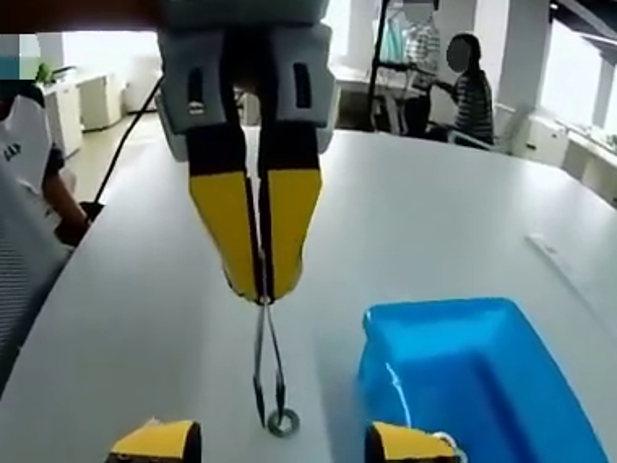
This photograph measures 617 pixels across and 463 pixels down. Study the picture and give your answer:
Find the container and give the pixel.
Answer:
(528,429)

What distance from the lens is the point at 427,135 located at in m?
2.184

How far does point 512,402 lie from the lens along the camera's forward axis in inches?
7.40

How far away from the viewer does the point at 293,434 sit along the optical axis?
0.563ft

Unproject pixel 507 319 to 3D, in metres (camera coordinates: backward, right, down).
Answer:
(-0.213, 0.145, 0.059)

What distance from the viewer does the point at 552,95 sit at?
3589 millimetres

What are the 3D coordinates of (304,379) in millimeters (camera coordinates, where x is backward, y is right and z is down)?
(-208, -2, 95)

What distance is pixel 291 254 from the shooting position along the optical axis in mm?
120

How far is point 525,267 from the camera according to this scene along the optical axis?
0.357m

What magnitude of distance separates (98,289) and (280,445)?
20.3 centimetres

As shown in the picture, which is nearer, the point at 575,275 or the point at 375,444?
the point at 375,444

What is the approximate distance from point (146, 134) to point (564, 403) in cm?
378.7

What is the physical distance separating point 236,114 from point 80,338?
203 millimetres

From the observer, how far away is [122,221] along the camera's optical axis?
35.4 cm

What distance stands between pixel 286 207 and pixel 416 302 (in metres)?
0.123

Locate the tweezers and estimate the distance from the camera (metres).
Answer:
(265, 353), 0.223 metres

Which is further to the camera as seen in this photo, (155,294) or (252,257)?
(155,294)

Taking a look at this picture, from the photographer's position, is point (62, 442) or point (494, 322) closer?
point (62, 442)

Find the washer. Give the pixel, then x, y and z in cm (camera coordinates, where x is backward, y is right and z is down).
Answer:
(281, 423), at (-17.7, -1.5, 11.1)

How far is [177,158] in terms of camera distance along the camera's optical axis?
127 mm
